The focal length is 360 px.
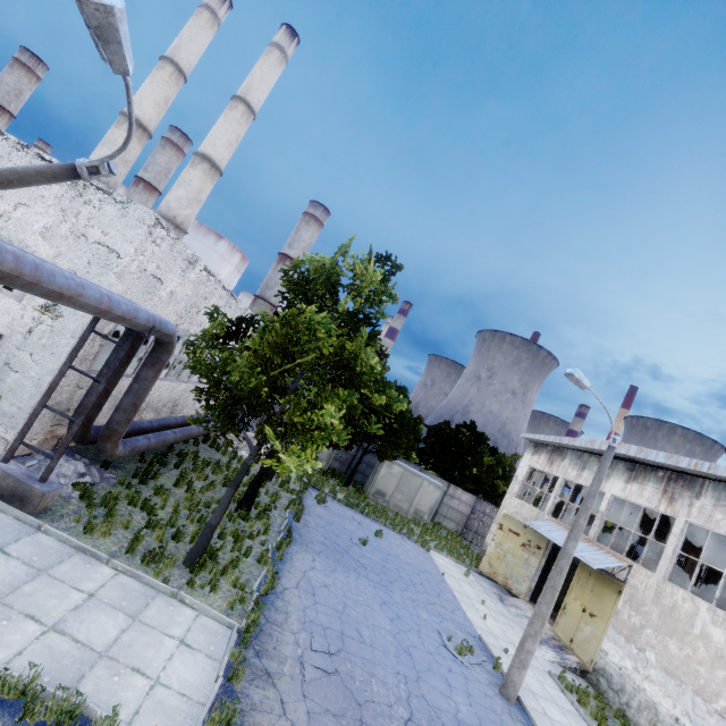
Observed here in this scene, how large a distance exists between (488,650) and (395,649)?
5290 mm

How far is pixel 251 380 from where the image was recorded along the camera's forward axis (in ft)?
31.8

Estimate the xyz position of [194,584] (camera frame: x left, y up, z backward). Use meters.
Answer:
(4.07, -5.36, -8.77)

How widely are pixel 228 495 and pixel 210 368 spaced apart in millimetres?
3516

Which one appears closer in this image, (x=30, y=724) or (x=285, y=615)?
(x=30, y=724)

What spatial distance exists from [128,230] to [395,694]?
14.3 metres

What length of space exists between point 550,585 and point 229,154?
122ft

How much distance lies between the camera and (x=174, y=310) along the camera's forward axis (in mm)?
14328

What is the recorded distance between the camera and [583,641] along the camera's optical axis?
16609mm

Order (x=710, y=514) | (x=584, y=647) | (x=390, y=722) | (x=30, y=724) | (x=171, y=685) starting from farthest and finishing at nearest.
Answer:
(x=584, y=647) > (x=710, y=514) > (x=390, y=722) > (x=171, y=685) > (x=30, y=724)

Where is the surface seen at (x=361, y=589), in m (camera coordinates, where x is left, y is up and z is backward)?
(0.06, -8.24, -13.21)

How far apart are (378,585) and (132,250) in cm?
1454

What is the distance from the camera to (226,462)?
18359 millimetres

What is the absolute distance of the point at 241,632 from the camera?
8.24 metres

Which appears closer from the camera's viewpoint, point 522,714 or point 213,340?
point 213,340

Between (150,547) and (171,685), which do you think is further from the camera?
(150,547)

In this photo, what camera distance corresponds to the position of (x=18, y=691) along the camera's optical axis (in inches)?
196

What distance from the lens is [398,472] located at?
2852 centimetres

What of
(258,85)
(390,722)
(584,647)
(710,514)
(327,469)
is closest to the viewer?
(390,722)

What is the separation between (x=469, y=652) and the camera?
41.7 ft

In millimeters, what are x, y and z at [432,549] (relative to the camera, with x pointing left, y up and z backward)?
(-4483, -11992, -23328)

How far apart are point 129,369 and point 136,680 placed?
15172 mm

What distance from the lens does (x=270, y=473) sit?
19.6 m
